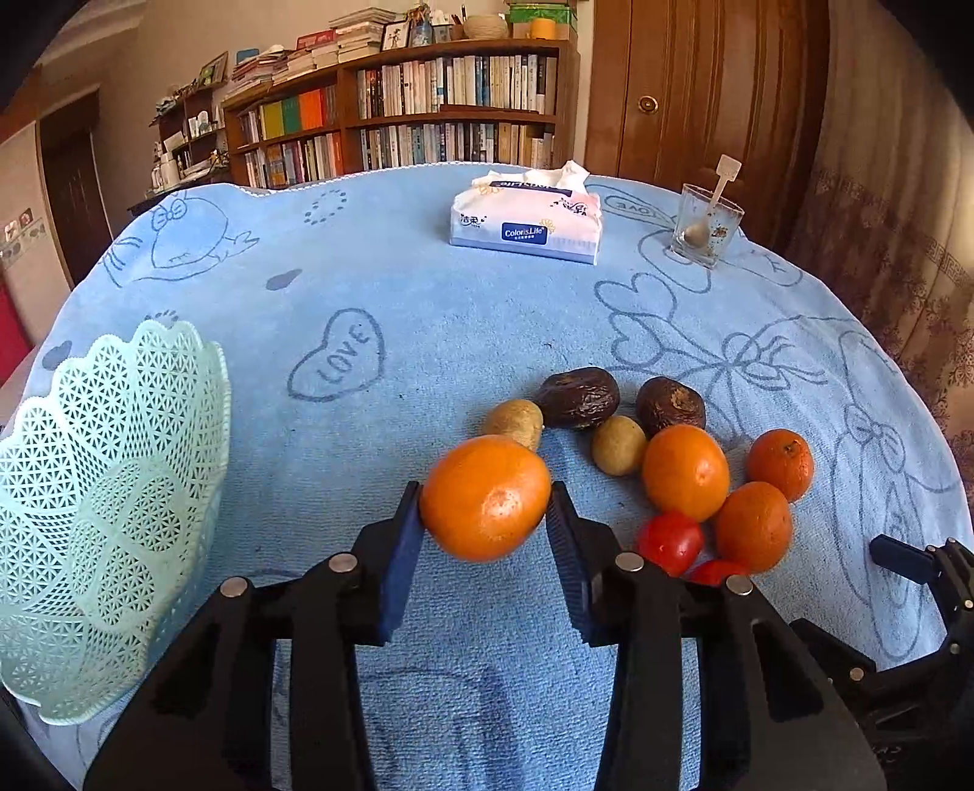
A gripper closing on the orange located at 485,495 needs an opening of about 3.4 centimetres.
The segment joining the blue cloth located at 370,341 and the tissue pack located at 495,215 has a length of 15.3 centimetres.
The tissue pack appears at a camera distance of 28.1 centimetres.
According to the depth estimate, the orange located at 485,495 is 10.0 centimetres from the camera.
